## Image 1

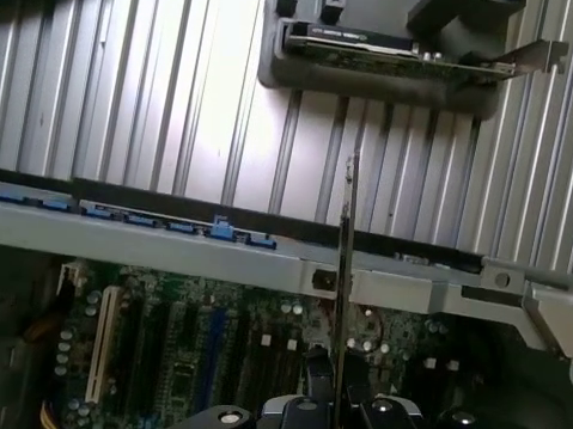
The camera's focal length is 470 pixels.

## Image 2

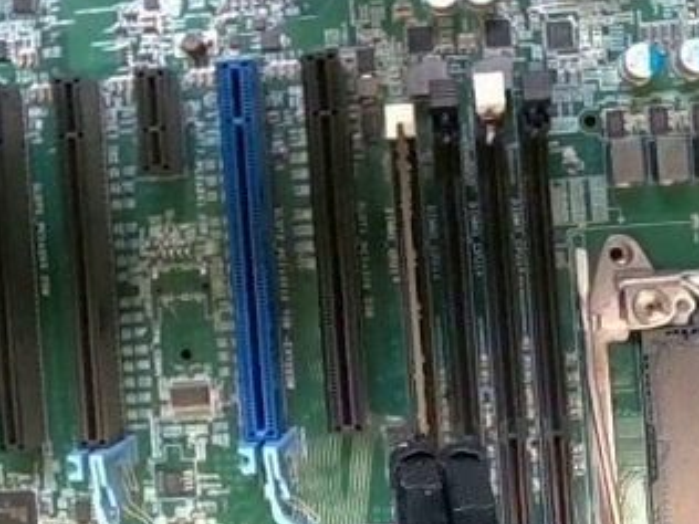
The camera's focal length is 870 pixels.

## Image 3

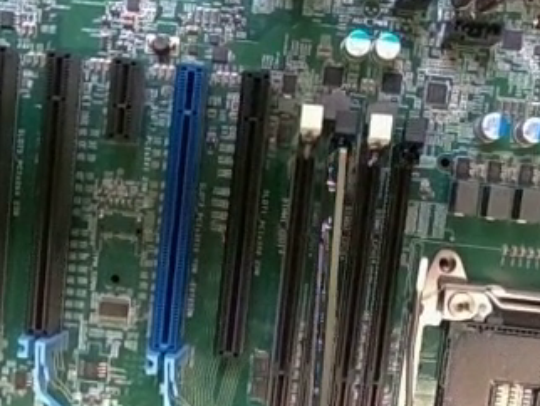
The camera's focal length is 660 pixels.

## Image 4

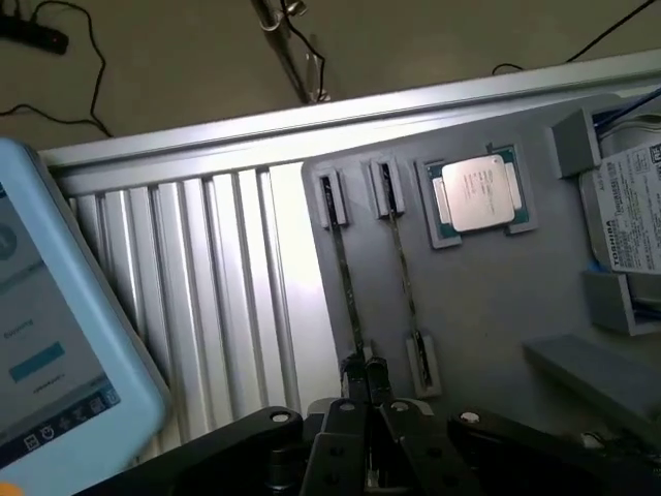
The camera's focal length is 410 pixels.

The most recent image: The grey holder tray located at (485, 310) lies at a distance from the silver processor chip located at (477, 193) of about 73 mm.
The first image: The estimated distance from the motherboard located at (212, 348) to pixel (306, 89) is 221 mm.
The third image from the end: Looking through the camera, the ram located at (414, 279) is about 207 mm away.
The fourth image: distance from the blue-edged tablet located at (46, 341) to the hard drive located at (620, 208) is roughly 341 mm
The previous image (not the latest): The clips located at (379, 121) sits 197 mm from the camera.
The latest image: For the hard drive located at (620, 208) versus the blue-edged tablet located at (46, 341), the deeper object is the blue-edged tablet.
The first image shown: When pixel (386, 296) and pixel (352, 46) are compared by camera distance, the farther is pixel (352, 46).
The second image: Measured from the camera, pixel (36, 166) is 219 mm away.
